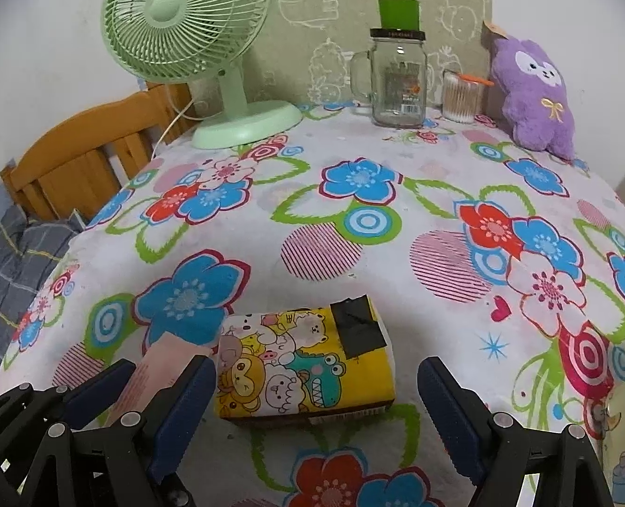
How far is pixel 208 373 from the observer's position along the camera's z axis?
0.101 meters

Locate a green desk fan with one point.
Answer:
(206, 47)

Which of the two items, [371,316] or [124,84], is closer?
[371,316]

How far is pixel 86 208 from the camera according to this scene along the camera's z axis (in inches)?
26.64

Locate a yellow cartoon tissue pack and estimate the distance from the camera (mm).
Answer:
[305, 365], 110 mm

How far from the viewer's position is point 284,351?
11.5 centimetres

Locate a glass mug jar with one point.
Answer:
(398, 79)

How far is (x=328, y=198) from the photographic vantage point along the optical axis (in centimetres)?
23.9

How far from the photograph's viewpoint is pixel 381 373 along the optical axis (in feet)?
0.341

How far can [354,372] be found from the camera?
106 millimetres

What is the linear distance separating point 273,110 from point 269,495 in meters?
0.446

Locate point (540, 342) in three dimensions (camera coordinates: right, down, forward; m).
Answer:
(0.131, 0.047, 0.121)

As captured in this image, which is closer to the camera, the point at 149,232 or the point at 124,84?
the point at 149,232

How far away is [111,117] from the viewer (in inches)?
18.84

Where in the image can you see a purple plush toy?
(539, 93)

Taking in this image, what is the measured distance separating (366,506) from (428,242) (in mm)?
164

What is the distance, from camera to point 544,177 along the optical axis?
253 millimetres

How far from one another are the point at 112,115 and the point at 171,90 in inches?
7.28

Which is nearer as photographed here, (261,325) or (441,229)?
(261,325)

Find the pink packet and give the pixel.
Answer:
(159,360)

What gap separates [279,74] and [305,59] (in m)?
0.054

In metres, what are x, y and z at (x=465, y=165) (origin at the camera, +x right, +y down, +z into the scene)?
(0.161, -0.097, 0.268)
